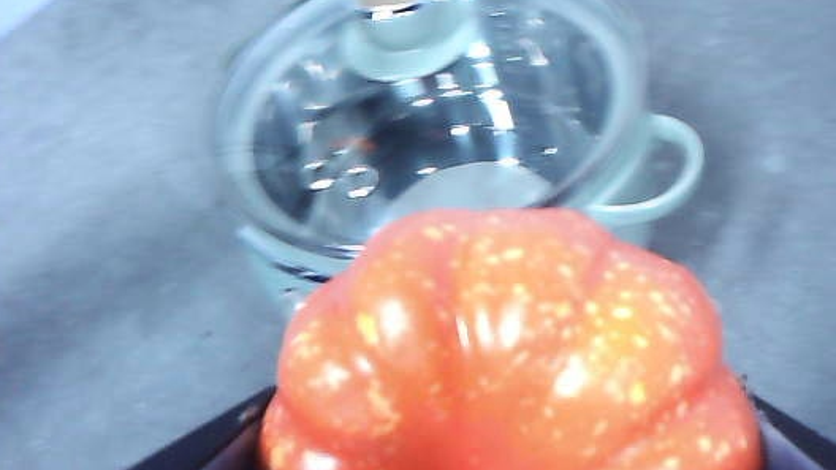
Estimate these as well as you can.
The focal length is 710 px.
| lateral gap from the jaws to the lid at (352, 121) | 4 in left |
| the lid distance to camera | 19 in |
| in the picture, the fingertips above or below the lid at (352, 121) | below |
